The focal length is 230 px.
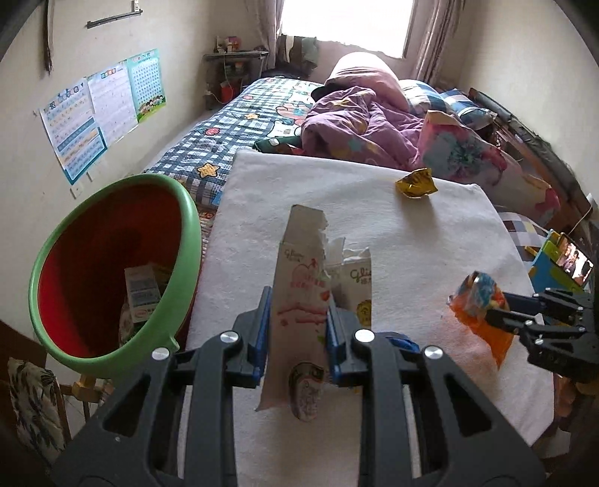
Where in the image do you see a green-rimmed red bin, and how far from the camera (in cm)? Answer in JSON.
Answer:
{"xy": [112, 269], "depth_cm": 28.0}

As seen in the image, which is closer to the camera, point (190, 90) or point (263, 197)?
point (263, 197)

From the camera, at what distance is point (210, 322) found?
19.1 centimetres

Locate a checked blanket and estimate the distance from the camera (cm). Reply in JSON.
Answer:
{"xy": [239, 123], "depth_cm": 112.5}

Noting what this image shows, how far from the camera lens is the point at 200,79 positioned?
1.959 metres

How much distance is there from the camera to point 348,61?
1424 mm

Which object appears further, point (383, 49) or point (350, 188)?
point (383, 49)

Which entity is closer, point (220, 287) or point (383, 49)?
point (220, 287)

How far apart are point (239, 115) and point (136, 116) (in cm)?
95.0

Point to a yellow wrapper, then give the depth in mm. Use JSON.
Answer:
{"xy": [416, 183], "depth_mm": 319}

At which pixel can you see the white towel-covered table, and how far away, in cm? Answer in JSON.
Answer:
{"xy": [374, 224], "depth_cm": 29.1}

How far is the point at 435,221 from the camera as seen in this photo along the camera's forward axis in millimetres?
311

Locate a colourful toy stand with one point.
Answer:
(544,271)

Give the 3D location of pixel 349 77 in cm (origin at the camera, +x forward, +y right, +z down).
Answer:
(124.7, 34.2, -105.1)

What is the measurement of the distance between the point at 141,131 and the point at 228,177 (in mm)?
1779

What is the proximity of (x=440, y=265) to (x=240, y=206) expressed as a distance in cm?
27.0

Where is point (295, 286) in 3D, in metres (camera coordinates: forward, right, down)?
(0.103, -0.001, 0.023)

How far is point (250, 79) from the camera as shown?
7.308ft

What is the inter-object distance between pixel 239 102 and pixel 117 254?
4.646ft

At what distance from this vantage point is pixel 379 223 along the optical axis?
0.293 m

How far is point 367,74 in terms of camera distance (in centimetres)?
122.8

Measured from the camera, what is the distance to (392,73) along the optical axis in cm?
132.0

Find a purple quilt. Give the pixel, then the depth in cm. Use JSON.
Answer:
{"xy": [359, 123], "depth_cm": 93.6}
